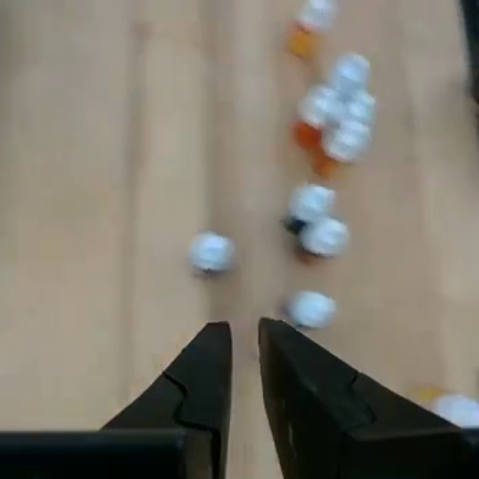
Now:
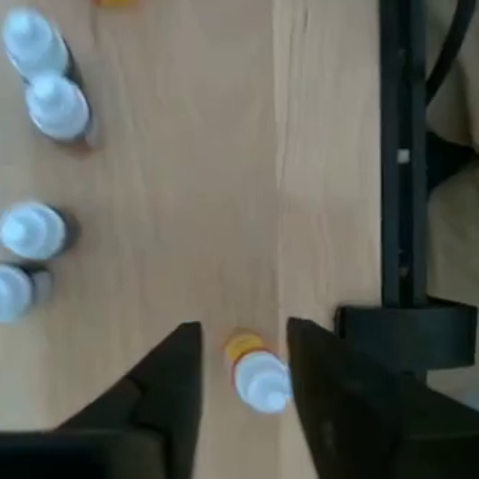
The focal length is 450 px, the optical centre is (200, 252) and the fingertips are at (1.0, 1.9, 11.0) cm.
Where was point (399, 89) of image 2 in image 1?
out of view
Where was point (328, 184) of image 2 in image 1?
[470, 288]
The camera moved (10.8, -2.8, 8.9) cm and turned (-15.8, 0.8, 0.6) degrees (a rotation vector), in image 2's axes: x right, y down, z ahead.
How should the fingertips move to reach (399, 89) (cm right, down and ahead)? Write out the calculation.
Match in image 1: out of view, so can't triangulate
Estimated depth ≈ 18.4 cm
Right of the camera = (x − centre x) × depth ÷ focal length = (399 − 200) × 18.4 ÷ 450 = 8.1 cm
Down from the camera = (y − centre y) × depth ÷ focal length = (89 − 252) × 18.4 ÷ 450 = -6.7 cm
From the fingertips = (right, down, depth) − fingertips = (8.1, -6.7, 18.4) − (1.0, 1.9, 11.0) = (7.1, -8.6, 7.4) cm
Between the fingers? no
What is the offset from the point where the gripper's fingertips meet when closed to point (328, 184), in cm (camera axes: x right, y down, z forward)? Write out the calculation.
Match in image 1: (470, 288)
Lens distortion: small
Without the rotation = (470, 288) rotated by (15.8, -0.8, -0.6) degrees = (466, 160)
Parallax in x = 466 − 328 = 138 px
Pixels from centre = 466 − 200 = 266 px
Depth = (focal length × move right − pixels from centre × move ahead) ÷ parallax = (450 × 10.8 − 266 × 8.9) ÷ 138 = (4860 − 2367.4) ÷ 138 = 2492.6 ÷ 138 = 18.1 cm
Right of the camera = (x − centre x) × depth ÷ focal length = (328 − 200) × 18.1 ÷ 450 = 5.1 cm
Down from the camera = (y − centre y) × depth ÷ focal length = (184 − 252) × 18.1 ÷ 450 = -2.7 cm
From the fingertips = (right, down, depth) − fingertips = (5.1, -2.7, 18.1) − (1.0, 1.9, 11.0) = (4.1, -4.6, 7.1) cm
Between the fingers? no
